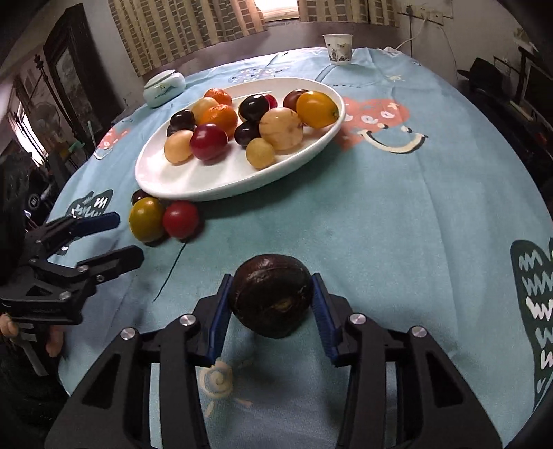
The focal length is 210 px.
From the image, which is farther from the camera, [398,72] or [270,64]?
[270,64]

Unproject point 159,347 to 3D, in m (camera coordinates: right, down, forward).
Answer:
(-0.043, 0.046, 0.062)

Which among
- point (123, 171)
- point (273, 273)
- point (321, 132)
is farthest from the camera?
point (123, 171)

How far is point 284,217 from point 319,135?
0.326 feet

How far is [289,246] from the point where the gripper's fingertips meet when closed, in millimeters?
29

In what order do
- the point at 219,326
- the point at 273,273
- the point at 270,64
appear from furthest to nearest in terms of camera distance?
the point at 270,64
the point at 273,273
the point at 219,326

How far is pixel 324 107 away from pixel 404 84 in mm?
243

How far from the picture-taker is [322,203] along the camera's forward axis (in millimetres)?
160

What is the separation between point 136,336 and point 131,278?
0.122 meters

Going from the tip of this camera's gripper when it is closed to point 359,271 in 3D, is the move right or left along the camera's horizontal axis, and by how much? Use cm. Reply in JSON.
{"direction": "right", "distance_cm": 5.2}

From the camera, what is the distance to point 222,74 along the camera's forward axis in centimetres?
49.1

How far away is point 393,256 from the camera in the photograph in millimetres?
121

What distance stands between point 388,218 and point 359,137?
10.6cm

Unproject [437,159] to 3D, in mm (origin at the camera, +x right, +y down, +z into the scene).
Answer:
(160, -66, 156)

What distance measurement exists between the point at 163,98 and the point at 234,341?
62.8 cm

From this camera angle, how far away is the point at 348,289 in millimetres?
118

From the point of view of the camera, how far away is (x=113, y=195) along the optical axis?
251mm

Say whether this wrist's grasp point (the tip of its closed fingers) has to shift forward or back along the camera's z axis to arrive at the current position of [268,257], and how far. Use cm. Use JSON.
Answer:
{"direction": "back", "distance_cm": 2.4}

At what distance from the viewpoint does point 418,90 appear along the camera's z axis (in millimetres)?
234

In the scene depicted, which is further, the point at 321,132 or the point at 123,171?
the point at 123,171

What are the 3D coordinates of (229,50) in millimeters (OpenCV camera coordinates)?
(-254, -992, 879)

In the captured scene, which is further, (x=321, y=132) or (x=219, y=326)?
(x=321, y=132)

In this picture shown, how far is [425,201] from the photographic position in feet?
0.448

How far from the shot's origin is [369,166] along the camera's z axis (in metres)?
0.172

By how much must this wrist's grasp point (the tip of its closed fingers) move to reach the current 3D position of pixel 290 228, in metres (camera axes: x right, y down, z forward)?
(0.011, -0.034, 0.024)

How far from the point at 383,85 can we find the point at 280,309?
0.368 meters

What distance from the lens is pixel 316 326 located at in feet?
0.361
